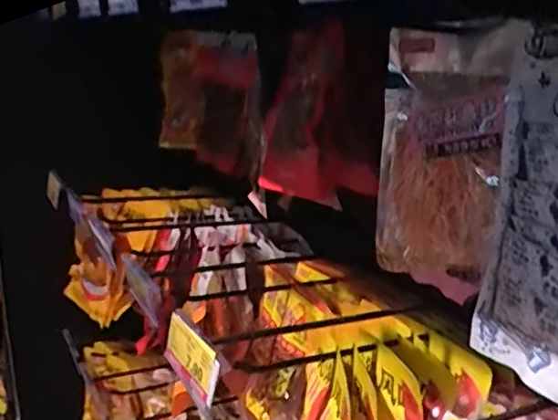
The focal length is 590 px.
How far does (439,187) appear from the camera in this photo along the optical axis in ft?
1.730

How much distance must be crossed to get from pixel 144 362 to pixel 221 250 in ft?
1.181

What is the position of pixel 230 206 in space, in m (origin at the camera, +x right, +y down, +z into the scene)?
(-0.084, -0.006, 1.016)

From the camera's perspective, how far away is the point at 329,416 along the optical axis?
52.9 centimetres

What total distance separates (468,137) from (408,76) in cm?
10.1

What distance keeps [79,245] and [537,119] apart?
80.0 cm

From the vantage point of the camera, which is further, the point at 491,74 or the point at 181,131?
the point at 181,131

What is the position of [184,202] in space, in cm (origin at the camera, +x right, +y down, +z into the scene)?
(-15.4, -1.3, 96.1)

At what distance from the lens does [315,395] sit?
1.858 ft

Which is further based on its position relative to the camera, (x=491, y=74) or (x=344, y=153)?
(x=344, y=153)

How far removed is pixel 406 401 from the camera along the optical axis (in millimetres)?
520

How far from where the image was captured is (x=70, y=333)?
1.061m

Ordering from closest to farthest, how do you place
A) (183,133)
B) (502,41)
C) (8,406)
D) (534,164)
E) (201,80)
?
(534,164)
(502,41)
(201,80)
(183,133)
(8,406)

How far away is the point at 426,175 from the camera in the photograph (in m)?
0.544

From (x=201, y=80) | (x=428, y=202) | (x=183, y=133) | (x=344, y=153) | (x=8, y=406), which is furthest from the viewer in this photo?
(x=8, y=406)

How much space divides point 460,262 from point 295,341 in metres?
0.231

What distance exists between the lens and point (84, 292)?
1.019m

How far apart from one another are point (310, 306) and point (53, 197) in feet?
1.456

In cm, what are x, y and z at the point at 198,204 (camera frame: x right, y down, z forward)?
(-13.5, -1.0, 98.4)

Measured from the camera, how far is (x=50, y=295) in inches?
40.86

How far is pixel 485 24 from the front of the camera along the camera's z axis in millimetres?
487

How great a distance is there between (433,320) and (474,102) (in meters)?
0.226

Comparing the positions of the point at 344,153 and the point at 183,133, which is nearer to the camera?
the point at 344,153
